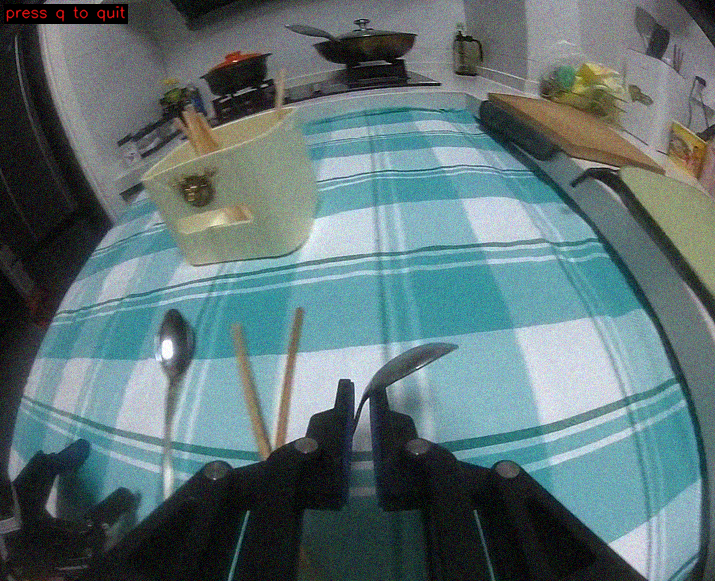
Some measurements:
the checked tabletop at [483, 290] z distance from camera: 22.1 centimeters
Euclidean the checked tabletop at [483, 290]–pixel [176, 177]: 28.8 centimeters
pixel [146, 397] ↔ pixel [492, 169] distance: 49.0 centimeters
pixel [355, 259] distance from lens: 26.8 centimeters
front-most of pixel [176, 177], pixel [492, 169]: pixel [176, 177]
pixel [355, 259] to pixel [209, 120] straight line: 89.9 centimeters
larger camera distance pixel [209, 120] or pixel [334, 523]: pixel [209, 120]
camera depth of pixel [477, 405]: 16.2 centimeters
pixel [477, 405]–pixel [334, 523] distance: 11.2 centimeters
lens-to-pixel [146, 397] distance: 19.6 centimeters
